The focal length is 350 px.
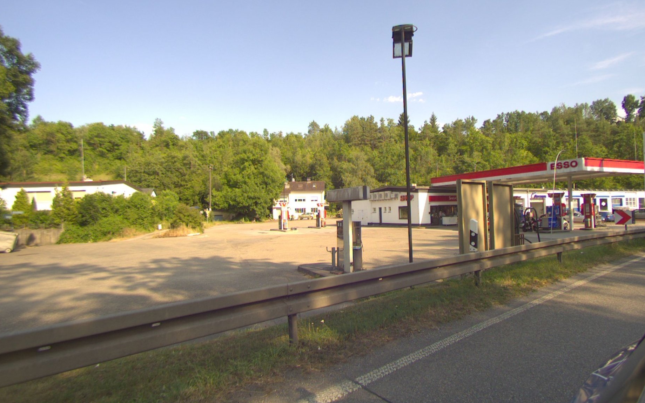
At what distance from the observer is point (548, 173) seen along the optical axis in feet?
100

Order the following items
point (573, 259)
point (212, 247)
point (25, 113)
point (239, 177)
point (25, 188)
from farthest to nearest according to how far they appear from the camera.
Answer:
point (239, 177) > point (25, 188) > point (25, 113) > point (212, 247) > point (573, 259)

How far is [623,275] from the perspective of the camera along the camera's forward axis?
7.32 meters

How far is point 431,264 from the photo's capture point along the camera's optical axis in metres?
12.0

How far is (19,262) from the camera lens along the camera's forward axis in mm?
15260

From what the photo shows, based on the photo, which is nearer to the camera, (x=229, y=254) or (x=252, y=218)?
(x=229, y=254)

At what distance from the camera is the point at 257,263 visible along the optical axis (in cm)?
1319

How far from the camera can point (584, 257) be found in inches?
358

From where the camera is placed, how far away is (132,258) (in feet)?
51.0

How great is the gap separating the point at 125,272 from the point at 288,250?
25.1 feet

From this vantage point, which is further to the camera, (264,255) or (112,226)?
(112,226)

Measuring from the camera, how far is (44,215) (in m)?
39.6

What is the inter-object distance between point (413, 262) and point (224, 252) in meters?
9.30

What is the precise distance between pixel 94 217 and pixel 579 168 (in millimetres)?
46835

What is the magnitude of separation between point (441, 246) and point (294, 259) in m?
8.30

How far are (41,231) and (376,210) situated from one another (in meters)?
38.8

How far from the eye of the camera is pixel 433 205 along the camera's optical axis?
1514 inches

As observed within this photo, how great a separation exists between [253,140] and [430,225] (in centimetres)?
4385

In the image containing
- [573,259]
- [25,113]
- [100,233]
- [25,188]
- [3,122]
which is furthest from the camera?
[25,188]

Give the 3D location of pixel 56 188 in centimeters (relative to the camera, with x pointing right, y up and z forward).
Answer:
(-3739, 179, 4920)

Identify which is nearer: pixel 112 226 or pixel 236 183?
pixel 112 226

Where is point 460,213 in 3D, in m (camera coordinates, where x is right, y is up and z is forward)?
(3.03, -0.25, 7.61)

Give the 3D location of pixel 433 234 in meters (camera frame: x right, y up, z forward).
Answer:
(8.47, -2.43, 26.55)
